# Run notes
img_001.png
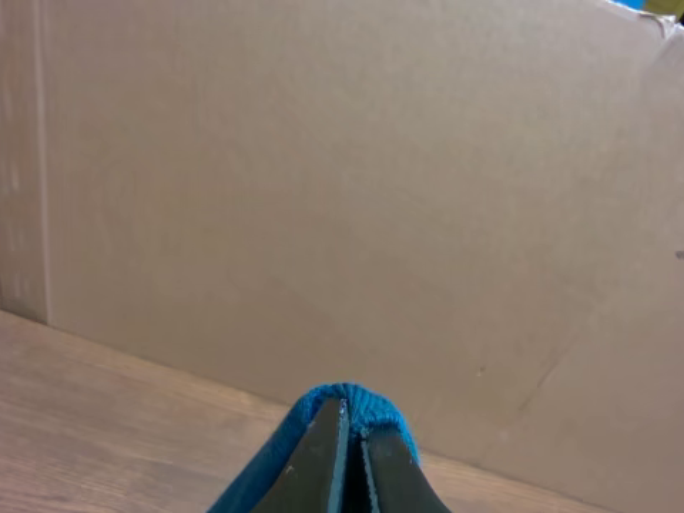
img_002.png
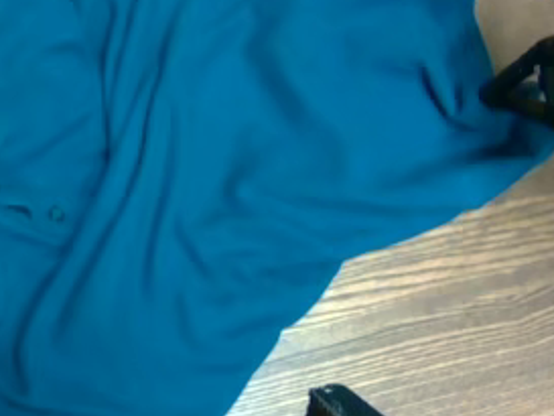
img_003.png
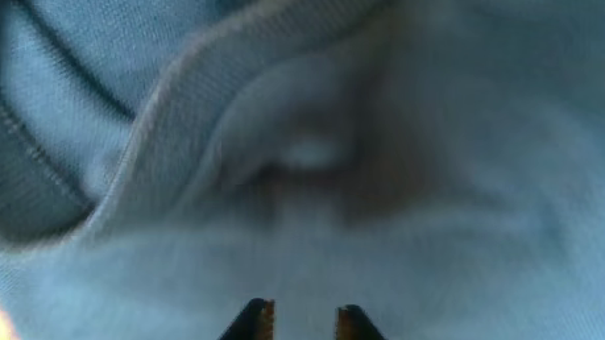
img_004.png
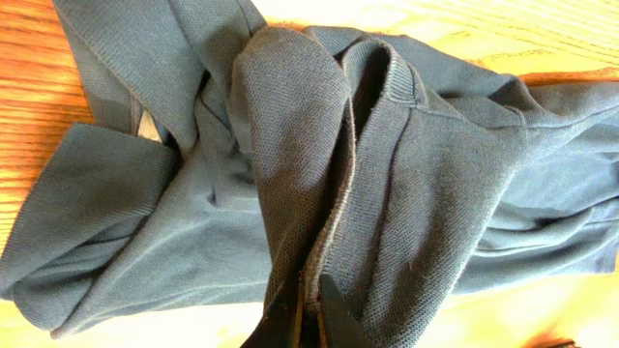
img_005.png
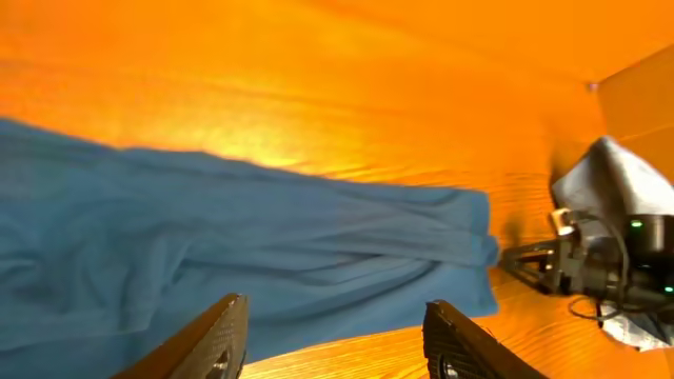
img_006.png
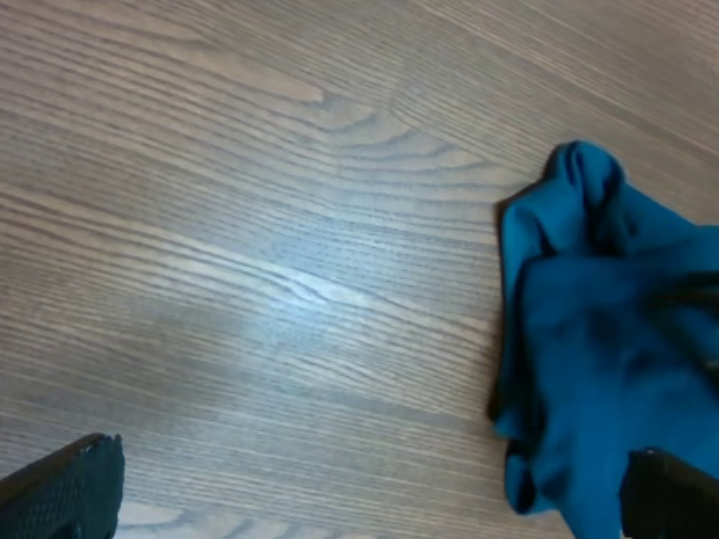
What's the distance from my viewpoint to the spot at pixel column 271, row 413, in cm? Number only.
34.6
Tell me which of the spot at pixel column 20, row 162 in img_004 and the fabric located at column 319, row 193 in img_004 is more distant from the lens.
spot at pixel column 20, row 162 in img_004
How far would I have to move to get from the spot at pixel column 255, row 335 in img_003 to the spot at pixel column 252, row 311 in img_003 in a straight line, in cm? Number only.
0.7
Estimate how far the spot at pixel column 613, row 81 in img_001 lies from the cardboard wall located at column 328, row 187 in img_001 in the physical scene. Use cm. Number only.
36.1
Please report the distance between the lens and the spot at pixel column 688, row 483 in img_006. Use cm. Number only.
7.5
